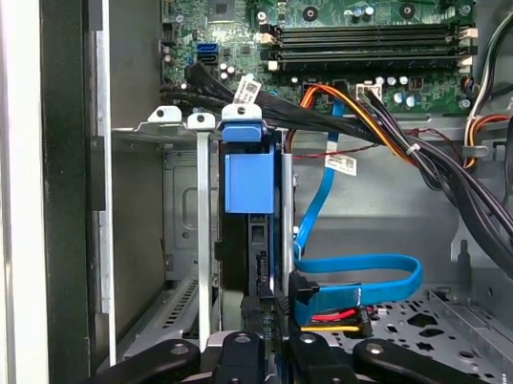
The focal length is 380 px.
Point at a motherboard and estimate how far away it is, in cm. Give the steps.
Location: (294, 10)
Edges: (162, 24), (473, 24)
Apparent size = 473 - 162 = 311 px
Real size ≈ 24.3 cm
Distance from the camera = focal length * real size / apparent size = 380 * 24.3 / 311 = 29.7 cm
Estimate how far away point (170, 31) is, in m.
0.31
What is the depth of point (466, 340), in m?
0.24
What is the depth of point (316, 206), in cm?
25.6
